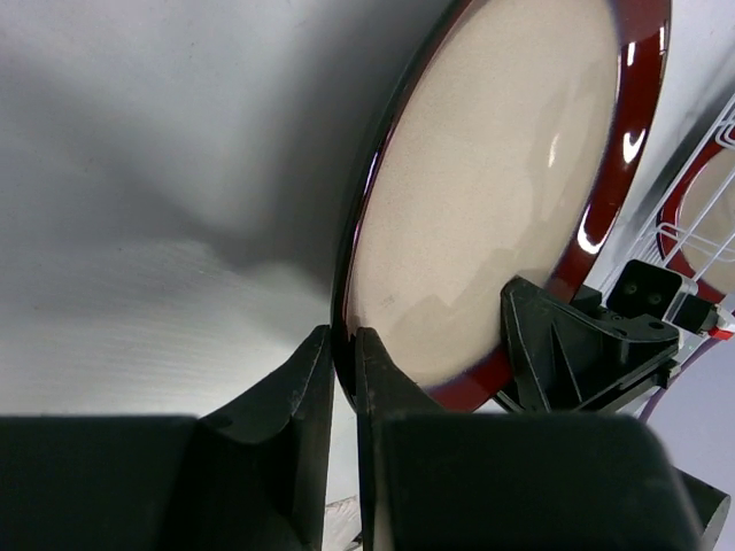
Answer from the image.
Q: Q: distance between the plate at pixel column 494, row 195 and pixel column 384, row 202?
[1] 113 millimetres
[2] 22 millimetres
[3] 38 millimetres
[4] 66 millimetres
A: [4] 66 millimetres
Q: Compare the depth of the plate at pixel column 494, row 195 and pixel column 253, row 519. Which is farther?
[1] the plate at pixel column 494, row 195
[2] pixel column 253, row 519
A: [1] the plate at pixel column 494, row 195
Q: How far away does pixel column 51, row 192 sit from the point where this was shot?
[1] 101 millimetres
[2] 32 millimetres
[3] 69 millimetres
[4] 47 millimetres
A: [1] 101 millimetres
Q: the depth at pixel column 384, row 202?
[1] 64 millimetres
[2] 139 millimetres
A: [2] 139 millimetres
